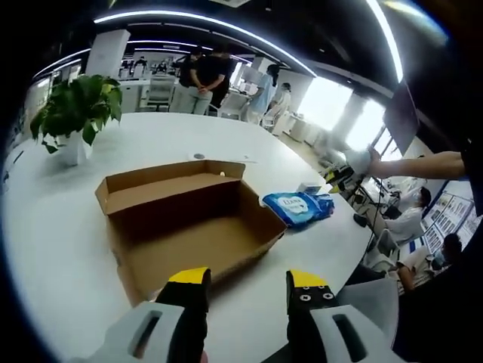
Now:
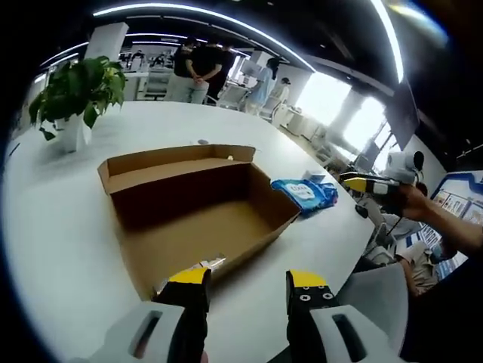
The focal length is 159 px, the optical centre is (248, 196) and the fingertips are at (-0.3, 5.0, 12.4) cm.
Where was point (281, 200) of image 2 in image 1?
[268, 217]
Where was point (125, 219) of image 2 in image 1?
[121, 236]
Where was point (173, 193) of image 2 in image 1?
[166, 211]
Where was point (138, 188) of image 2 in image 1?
[134, 208]
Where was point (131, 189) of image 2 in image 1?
[127, 209]
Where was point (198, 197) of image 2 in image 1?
[190, 213]
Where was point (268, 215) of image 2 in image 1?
[257, 231]
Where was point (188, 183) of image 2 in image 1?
[181, 201]
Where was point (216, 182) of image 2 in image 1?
[207, 200]
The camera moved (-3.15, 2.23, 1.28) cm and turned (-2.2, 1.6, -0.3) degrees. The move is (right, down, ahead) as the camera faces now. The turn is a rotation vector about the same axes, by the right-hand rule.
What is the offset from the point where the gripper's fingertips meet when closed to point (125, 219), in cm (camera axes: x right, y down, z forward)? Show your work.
In image 1: (121, 236)
Lens distortion: too large to triangulate
Estimated depth ≈ 19.5 cm
Right of the camera ≈ -19.5 cm
Down from the camera ≈ 3.7 cm
Offset = (right, down, depth) - fingertips = (-19.5, 3.7, 19.5) - (-0.3, 5.0, 12.4) = (-19.2, -1.3, 7.1) cm
Would closing now pinch that exact spot? no
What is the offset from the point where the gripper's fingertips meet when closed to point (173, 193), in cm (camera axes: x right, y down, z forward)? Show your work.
In image 1: (166, 211)
Lens distortion: too large to triangulate
Estimated depth ≈ 24.6 cm
Right of the camera ≈ -12.5 cm
Down from the camera ≈ -0.5 cm
Offset = (right, down, depth) - fingertips = (-12.5, -0.5, 24.6) - (-0.3, 5.0, 12.4) = (-12.2, -5.5, 12.2) cm
Would closing now pinch that exact spot? no
